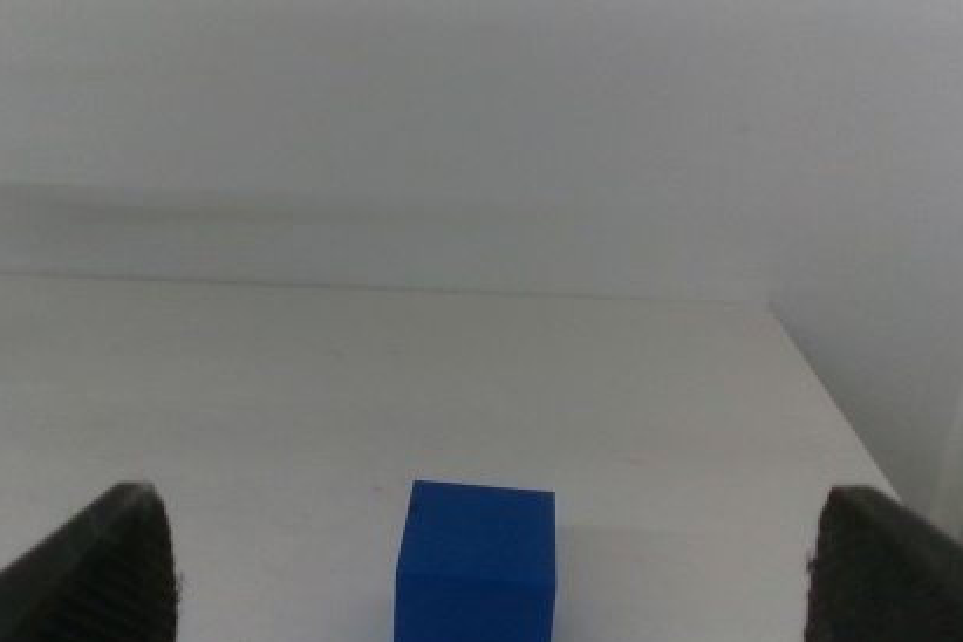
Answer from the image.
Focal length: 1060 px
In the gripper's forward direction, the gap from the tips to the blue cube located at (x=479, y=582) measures 0.17m.
